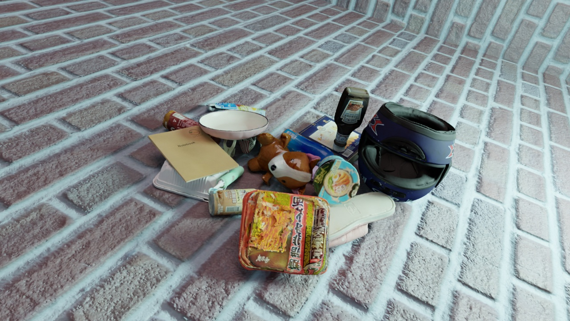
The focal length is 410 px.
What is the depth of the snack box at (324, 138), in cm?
127.9
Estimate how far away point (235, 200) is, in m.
0.929
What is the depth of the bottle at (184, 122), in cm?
117.1
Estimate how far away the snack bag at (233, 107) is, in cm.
131.5
